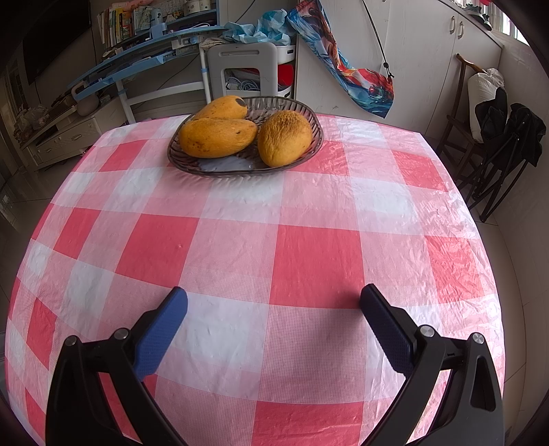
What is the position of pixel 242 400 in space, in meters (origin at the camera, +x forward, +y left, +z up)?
(0.079, 0.016, -0.084)

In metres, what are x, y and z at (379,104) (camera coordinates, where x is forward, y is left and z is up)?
(0.779, -0.497, 0.598)

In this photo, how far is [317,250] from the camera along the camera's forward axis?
0.13 m

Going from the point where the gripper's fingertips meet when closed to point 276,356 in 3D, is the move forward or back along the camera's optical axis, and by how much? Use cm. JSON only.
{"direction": "back", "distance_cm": 3.6}

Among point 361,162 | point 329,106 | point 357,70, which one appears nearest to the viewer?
point 361,162

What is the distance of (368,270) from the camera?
118 mm

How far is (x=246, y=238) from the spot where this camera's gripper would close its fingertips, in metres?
0.04

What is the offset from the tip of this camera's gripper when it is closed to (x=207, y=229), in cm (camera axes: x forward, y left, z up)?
(0.8, 4.6, 3.7)

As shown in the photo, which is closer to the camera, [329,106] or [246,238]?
[246,238]

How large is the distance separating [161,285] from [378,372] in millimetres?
135

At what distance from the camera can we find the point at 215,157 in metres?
0.17

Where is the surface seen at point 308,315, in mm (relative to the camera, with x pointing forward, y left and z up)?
(105, -18, -45)

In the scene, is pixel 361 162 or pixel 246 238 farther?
pixel 361 162

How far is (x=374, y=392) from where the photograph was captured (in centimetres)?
7.6

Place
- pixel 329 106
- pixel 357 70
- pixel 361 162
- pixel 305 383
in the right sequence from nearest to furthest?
1. pixel 305 383
2. pixel 361 162
3. pixel 357 70
4. pixel 329 106

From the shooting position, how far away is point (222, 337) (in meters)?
0.10

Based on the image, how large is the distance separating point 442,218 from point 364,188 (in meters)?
0.08

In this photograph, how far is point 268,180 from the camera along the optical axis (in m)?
0.16

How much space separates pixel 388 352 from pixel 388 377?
0.03 meters

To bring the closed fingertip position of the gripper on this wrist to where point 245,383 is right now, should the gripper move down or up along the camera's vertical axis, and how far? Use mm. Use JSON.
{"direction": "down", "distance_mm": 39}

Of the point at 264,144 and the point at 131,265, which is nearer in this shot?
the point at 131,265

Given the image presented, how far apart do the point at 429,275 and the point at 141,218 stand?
21.6 cm

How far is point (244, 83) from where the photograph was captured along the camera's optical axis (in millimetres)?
813

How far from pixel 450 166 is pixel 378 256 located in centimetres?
126.5

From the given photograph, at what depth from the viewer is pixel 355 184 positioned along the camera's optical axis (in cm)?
16.0

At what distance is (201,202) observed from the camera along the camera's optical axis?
151 mm

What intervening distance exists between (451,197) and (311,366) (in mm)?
196
